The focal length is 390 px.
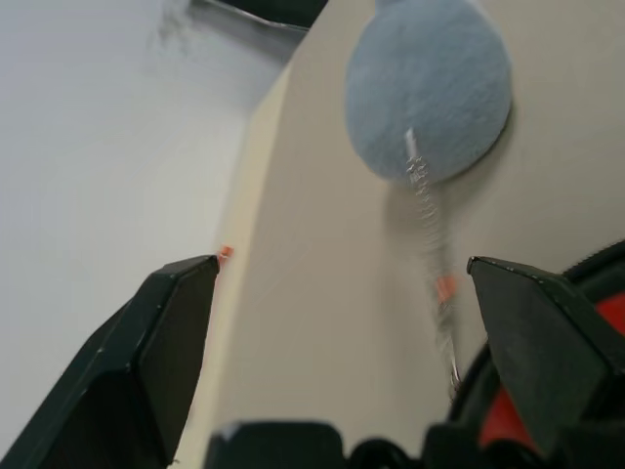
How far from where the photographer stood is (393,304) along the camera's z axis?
0.210m

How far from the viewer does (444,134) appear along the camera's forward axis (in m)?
0.173

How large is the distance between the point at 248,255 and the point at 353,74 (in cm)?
33.8

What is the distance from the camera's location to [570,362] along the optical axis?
0.066m

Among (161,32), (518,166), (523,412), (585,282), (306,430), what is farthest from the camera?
(161,32)

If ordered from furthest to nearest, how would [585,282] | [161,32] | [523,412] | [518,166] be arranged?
1. [161,32]
2. [518,166]
3. [585,282]
4. [523,412]

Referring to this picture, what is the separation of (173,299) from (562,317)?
2.79 inches

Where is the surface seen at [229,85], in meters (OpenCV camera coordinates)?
(-0.172, -0.315, 0.799)

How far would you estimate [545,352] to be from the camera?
0.072 meters

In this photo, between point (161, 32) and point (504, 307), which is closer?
point (504, 307)

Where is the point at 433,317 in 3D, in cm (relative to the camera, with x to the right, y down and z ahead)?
(5.6, 3.7, 17.8)

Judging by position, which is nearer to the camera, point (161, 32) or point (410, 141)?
point (410, 141)

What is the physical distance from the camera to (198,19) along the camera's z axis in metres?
0.807

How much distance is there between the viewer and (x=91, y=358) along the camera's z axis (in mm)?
60

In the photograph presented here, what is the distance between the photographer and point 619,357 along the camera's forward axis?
6.0 centimetres

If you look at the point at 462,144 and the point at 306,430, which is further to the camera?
the point at 462,144

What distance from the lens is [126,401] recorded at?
0.059 meters

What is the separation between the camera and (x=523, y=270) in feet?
0.276

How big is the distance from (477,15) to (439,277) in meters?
0.114

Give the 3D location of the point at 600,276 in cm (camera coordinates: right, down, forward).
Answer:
(8.6, 1.2, 11.4)

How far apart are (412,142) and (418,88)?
24mm

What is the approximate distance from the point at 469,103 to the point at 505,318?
0.113 metres

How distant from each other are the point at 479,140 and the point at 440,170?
2.1 cm
